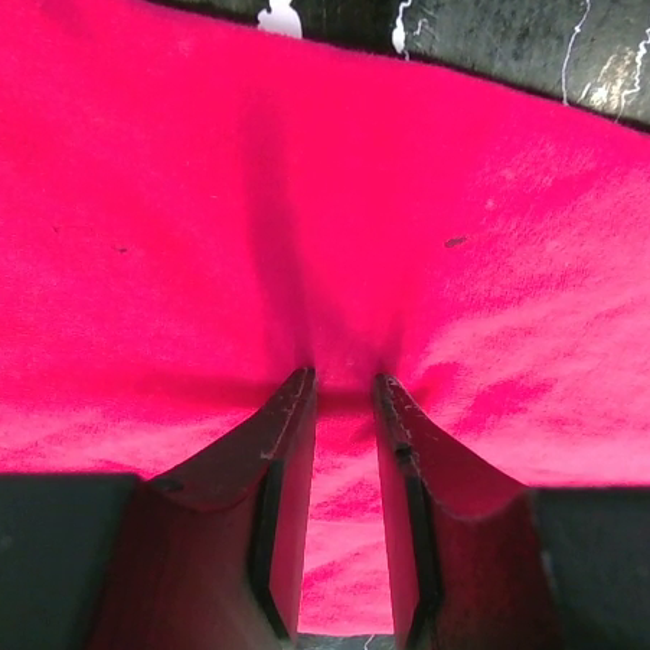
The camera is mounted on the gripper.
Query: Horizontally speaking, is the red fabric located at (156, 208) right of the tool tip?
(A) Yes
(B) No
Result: (B)
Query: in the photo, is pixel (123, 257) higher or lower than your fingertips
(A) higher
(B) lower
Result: (A)
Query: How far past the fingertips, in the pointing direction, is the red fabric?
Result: 1.4 centimeters
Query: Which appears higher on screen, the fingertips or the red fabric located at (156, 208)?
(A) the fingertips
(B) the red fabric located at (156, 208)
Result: (B)
